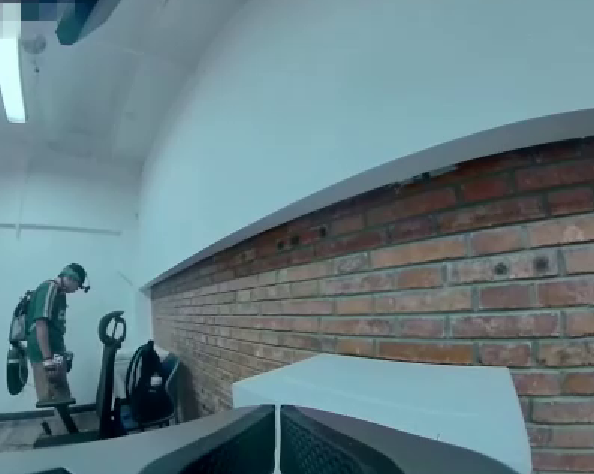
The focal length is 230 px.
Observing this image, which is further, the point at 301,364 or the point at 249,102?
the point at 249,102

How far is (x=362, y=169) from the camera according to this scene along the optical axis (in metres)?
0.510

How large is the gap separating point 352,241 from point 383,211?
121 millimetres

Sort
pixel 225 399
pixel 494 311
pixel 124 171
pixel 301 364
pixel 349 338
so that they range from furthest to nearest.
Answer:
pixel 124 171, pixel 225 399, pixel 349 338, pixel 301 364, pixel 494 311

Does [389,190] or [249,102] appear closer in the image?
[389,190]

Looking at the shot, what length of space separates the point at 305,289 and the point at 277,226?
28.3cm

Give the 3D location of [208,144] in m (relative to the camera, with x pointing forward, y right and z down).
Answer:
(1.166, -0.455, -0.506)

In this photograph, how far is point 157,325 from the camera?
206.6 centimetres

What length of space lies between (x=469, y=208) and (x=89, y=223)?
330.1cm

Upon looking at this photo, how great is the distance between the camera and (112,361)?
0.739 metres

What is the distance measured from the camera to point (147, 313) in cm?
230.5

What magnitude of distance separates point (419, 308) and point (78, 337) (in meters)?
3.112

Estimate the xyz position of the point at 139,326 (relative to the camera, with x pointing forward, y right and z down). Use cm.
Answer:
(219.8, -187.3, 98.7)

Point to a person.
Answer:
(50,334)

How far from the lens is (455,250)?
469 millimetres

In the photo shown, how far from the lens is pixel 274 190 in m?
0.714

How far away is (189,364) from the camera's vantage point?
1.388 m

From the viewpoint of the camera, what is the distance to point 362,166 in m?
0.512
